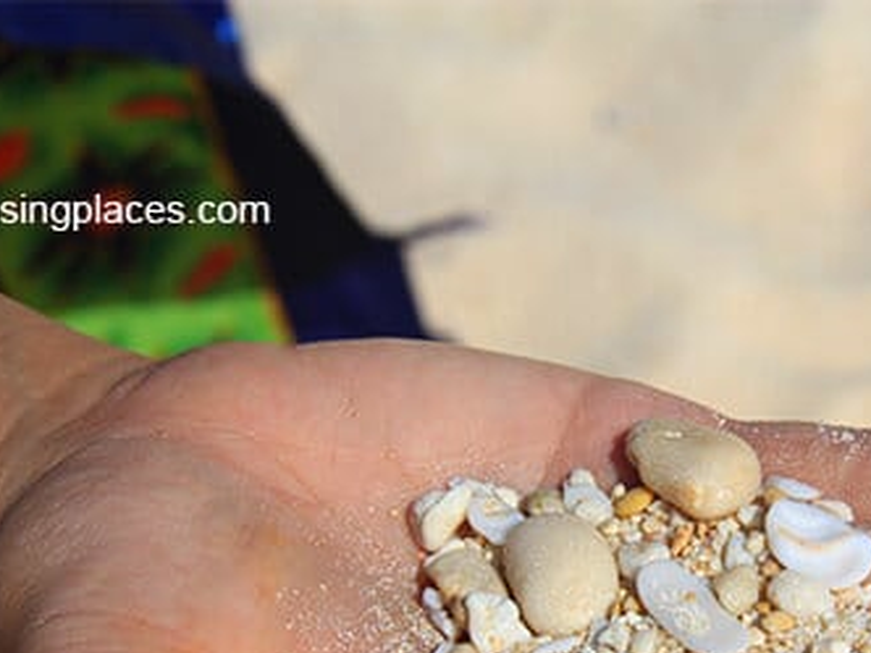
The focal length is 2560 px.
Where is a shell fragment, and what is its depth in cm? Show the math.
Location: (688, 609)
Opposite edges: (641, 570), (741, 651)
Size in the image = sqrt((741 - 641)^2 + (651 - 570)^2) = 129 px
Physical size: about 1.5 cm
Depth = focal length * physical size / size in the image = 2560 * 1.5 / 129 = 29.8 cm
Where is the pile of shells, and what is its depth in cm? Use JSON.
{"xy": [688, 609], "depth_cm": 30.2}
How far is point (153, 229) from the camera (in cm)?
39.6
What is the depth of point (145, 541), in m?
0.284
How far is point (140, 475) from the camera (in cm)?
29.4
